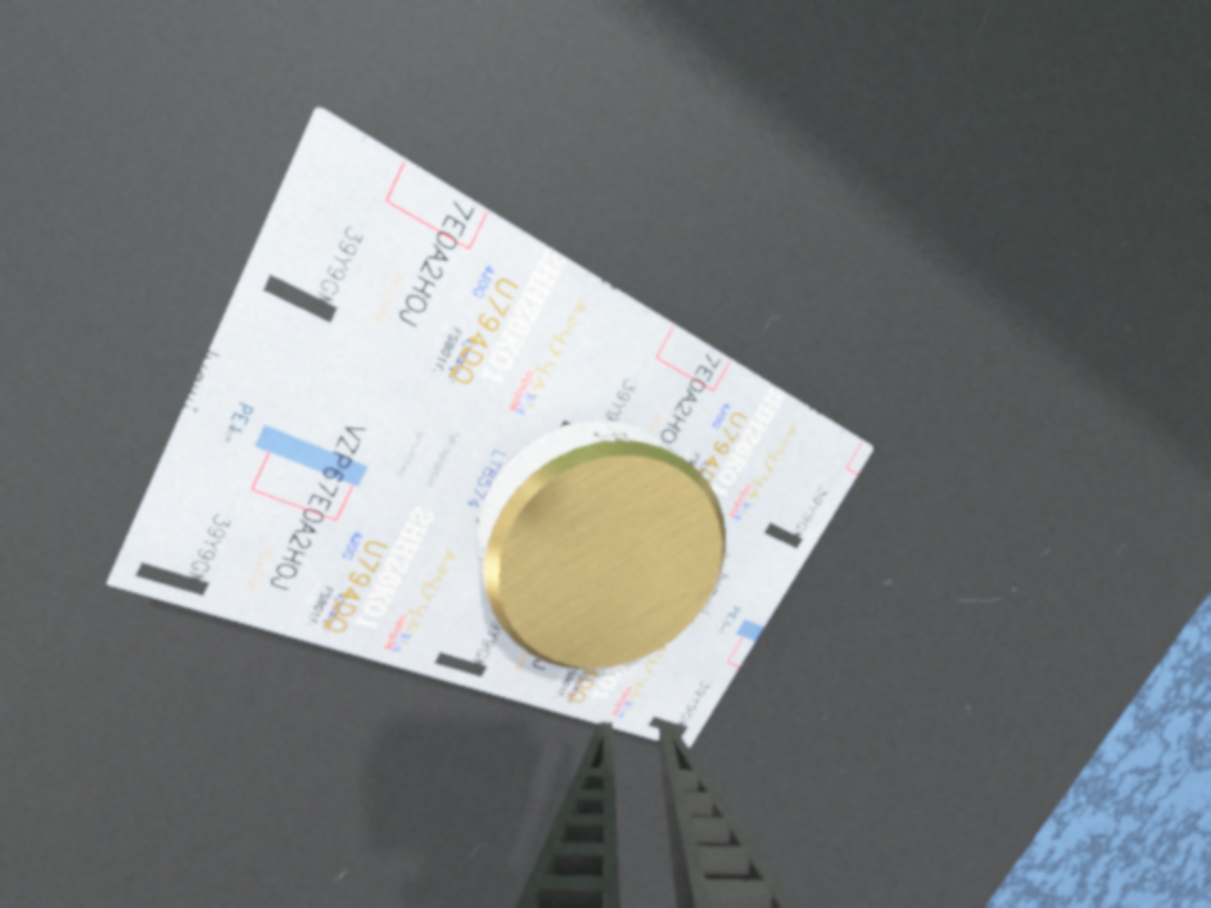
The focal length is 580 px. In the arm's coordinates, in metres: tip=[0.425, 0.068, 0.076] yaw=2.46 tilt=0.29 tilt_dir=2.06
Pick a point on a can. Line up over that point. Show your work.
Can: pixel (598, 545)
Spot straight below the gripper: (574, 592)
Offset right in the picture ≈ 0.008 m
Offset up in the picture ≈ 0.017 m
Picture right, in the arm's axes = (cos(yaw), sin(yaw)) = (cos(2.46), sin(2.46)) = (-0.777, 0.630)
Picture up, in the arm's axes = (-sin(yaw), cos(yaw)) = (-0.630, -0.777)
Move = offset right × picture right + offset up × picture up = 0.008 × (-0.777, 0.630) + 0.017 × (-0.630, -0.777) = (-0.017, -0.008) m
Target = tip + move = (0.425, 0.068) + (-0.017, -0.008) = (0.408, 0.060) m
Distance to move = √((-0.017)² + (-0.008)²) = 0.019 m
Already lined up (within 0.02 m)? 0.019 < 0.02, so yes
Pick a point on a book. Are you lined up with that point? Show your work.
Book: pixel (415, 422)
Spot straight below the gripper: (574, 592)
Offset right in the picture ≈ -0.048 m
Offset up in the picture ≈ 0.051 m
Picture right, in the arm's axes = (cos(yaw), sin(yaw)) = (cos(2.46), sin(2.46)) = (-0.777, 0.630)
Picture up, in the arm's axes = (-sin(yaw), cos(yaw)) = (-0.630, -0.777)
Move = offset right × picture right + offset up × picture up = -0.048 × (-0.777, 0.630) + 0.051 × (-0.630, -0.777) = (0.005, -0.070) m
Target = tip + move = (0.425, 0.068) + (0.005, -0.070) = (0.430, -0.002) m
Distance to move = √(0.005² + (-0.070)²) = 0.070 m
Lined up (within 0.02 m)? 0.070 ≥ 0.02, so no
